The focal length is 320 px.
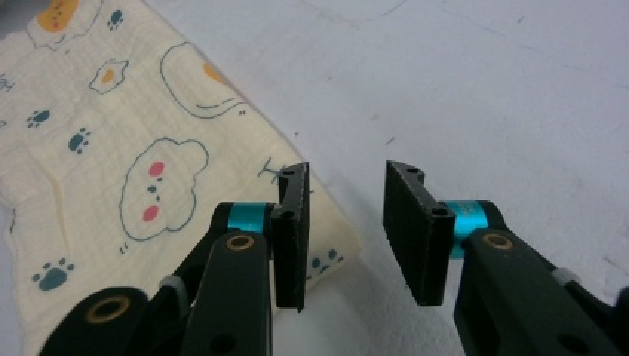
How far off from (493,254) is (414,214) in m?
0.02

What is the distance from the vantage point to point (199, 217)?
148 millimetres

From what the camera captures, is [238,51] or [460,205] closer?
[460,205]

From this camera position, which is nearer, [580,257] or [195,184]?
[580,257]

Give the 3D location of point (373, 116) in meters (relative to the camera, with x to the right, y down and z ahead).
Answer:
(0.027, -0.028, 0.149)

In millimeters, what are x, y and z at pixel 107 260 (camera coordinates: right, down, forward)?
(-97, 39, 151)

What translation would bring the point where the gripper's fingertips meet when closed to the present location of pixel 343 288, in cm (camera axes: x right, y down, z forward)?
(0.2, 3.5, 0.7)

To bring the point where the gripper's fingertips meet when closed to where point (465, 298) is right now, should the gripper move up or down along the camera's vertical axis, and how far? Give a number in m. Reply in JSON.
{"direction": "down", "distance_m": 0.019}

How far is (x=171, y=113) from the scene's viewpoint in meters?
0.18

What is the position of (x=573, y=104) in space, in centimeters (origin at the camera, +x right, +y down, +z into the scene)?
(10.4, -2.9, 12.8)

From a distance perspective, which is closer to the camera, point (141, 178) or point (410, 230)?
point (410, 230)

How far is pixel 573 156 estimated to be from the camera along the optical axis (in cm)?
12.0

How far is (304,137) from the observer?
153 mm

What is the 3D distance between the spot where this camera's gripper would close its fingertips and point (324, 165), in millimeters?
34

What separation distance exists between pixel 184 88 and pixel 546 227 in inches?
7.43

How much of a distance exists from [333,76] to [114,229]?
0.13 meters

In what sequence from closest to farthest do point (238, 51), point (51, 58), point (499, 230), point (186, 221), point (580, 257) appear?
point (499, 230) < point (580, 257) < point (186, 221) < point (238, 51) < point (51, 58)

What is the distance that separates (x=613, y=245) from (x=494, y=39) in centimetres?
10.0

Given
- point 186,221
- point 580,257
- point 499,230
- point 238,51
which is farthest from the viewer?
point 238,51

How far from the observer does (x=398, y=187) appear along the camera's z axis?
90mm

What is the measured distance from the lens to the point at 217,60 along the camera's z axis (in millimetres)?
193

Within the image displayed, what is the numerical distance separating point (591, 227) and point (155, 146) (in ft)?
0.64

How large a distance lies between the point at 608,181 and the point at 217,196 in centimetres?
15.4

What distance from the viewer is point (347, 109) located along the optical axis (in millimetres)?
154

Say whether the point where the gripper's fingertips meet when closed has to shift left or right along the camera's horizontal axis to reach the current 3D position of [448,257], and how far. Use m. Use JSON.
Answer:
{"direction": "right", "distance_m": 0.022}

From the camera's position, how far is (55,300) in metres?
0.15

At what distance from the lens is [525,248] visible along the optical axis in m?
0.06
